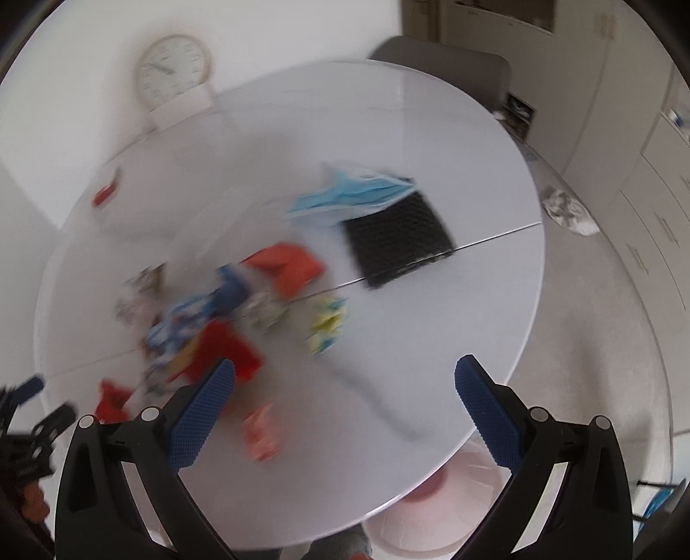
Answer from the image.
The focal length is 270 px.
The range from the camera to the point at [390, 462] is 18.7 centimetres.
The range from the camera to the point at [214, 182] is 37.7 centimetres.
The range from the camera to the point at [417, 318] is 24.3 centimetres.
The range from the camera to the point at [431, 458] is 18.4 centimetres.
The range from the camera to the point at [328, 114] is 43.3 centimetres.
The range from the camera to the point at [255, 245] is 30.3 centimetres.
